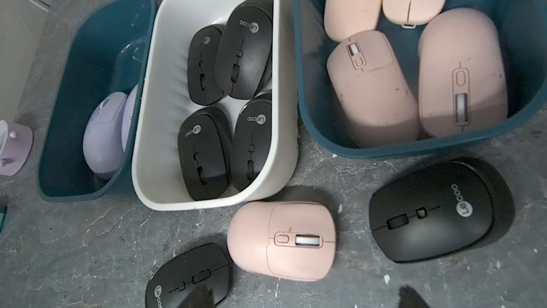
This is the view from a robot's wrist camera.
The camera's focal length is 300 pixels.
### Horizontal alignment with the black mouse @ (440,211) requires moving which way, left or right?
right

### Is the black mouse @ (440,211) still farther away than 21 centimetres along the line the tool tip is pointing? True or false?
false

